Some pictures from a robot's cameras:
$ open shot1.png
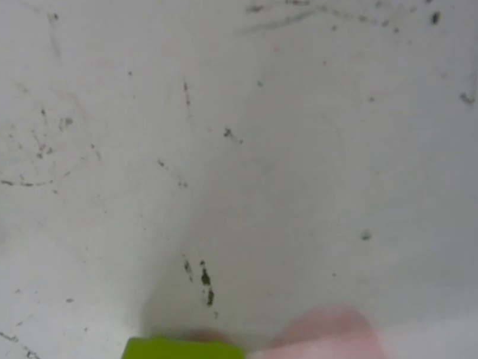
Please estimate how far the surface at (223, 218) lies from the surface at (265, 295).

distance from the surface at (223, 218) to the surface at (265, 295) is roughly 2.3 cm

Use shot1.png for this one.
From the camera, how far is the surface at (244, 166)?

As far as I can tell, the surface at (244, 166) is 9.7 cm from the camera.

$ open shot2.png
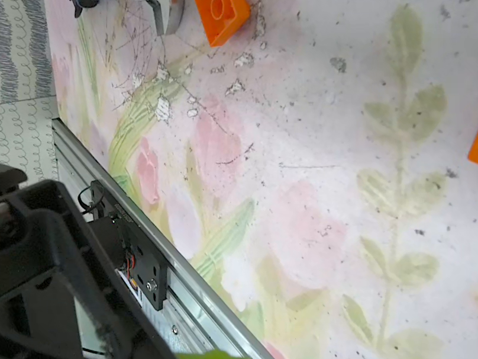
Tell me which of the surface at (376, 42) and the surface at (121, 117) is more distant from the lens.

Given the surface at (376, 42) and the surface at (121, 117), the farther one from the lens is the surface at (121, 117).

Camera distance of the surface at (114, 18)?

Looking through the camera, the surface at (114, 18) is about 38.6 cm away.

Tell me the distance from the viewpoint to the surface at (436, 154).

The range from the camera to the surface at (436, 154) is 18.0 cm.

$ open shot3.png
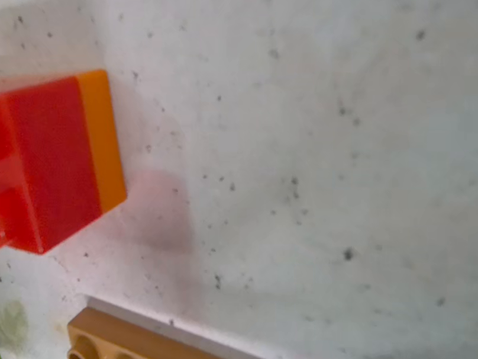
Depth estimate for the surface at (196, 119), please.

The surface at (196, 119) lies at roughly 8.6 cm from the camera.

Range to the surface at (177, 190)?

In this image, the depth of the surface at (177, 190) is roughly 9.4 cm.

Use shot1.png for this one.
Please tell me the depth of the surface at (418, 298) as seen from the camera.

The surface at (418, 298) is at a depth of 10.6 cm.

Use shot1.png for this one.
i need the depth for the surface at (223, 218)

The distance between the lens and the surface at (223, 218) is 10.1 cm.

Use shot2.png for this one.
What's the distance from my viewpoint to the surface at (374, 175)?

The surface at (374, 175) is at a depth of 20.4 cm.

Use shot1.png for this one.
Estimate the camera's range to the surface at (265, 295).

The camera sees the surface at (265, 295) at a depth of 10.6 cm.

